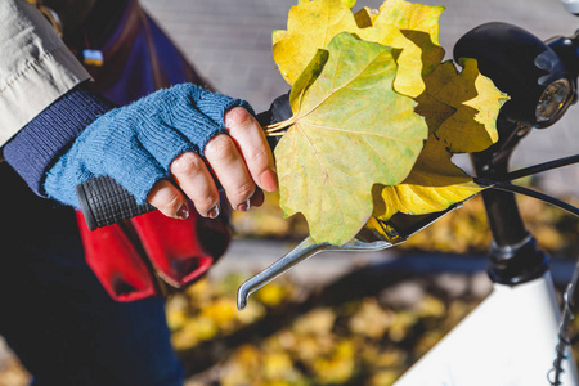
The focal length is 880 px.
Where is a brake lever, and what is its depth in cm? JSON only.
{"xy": [358, 243], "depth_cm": 46.5}
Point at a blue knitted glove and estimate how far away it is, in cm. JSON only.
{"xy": [142, 140], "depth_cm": 45.8}
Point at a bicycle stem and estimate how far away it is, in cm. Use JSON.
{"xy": [507, 214], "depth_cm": 58.6}
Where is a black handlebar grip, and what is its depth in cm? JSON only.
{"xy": [125, 205], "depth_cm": 46.7}
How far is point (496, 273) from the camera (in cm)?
60.7
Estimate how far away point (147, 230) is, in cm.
65.1
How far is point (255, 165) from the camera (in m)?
0.45
